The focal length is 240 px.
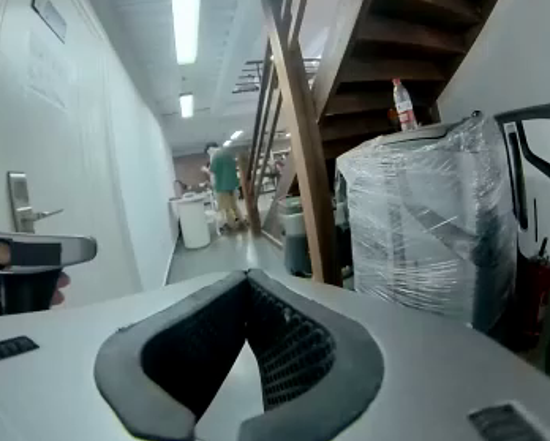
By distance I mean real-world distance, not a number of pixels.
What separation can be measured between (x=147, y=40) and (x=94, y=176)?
188.0 centimetres

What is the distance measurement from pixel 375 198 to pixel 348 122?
98.6 centimetres

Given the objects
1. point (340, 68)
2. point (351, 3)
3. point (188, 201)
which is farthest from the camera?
point (188, 201)

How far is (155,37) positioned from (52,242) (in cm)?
269.7

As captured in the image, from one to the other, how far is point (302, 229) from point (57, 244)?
5.892 ft

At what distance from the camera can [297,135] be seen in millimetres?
1468

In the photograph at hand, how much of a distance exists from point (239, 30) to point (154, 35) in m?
0.919

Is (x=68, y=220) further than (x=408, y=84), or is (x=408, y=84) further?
(x=408, y=84)

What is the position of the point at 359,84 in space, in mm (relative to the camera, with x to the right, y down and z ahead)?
(596, -880, 1401)

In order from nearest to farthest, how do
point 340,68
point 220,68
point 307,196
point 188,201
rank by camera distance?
point 340,68 < point 307,196 < point 220,68 < point 188,201

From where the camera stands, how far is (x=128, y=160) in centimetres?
162.3

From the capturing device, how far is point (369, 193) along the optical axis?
1022 mm

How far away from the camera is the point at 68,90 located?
27.83 inches

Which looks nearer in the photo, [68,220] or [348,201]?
[68,220]

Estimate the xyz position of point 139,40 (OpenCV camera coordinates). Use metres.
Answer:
(-1.397, -1.810, 1.753)

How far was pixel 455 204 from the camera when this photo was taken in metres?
0.738

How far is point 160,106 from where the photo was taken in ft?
11.495

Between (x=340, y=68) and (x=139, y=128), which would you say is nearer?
(x=340, y=68)

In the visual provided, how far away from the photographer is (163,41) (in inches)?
75.19

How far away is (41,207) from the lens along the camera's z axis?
0.567 meters

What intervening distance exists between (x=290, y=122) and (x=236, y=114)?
3234 millimetres

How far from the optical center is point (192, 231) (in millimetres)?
3572

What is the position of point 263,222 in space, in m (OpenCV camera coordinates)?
(-0.178, 0.028, 3.691)
